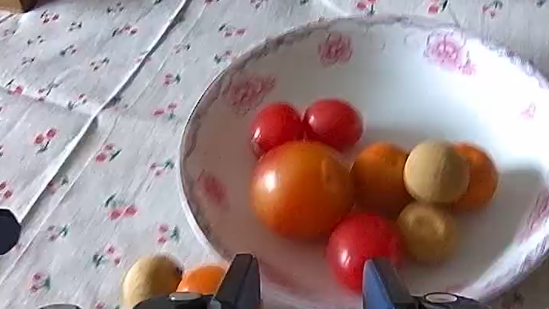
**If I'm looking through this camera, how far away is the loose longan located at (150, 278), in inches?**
Approximately 8.5 inches.

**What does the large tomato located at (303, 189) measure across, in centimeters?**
Roughly 4.1 centimeters.

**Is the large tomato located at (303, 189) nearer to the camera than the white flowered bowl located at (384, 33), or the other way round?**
The large tomato is closer.

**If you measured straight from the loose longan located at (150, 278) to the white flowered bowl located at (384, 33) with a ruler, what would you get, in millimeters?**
Looks like 176 millimeters.

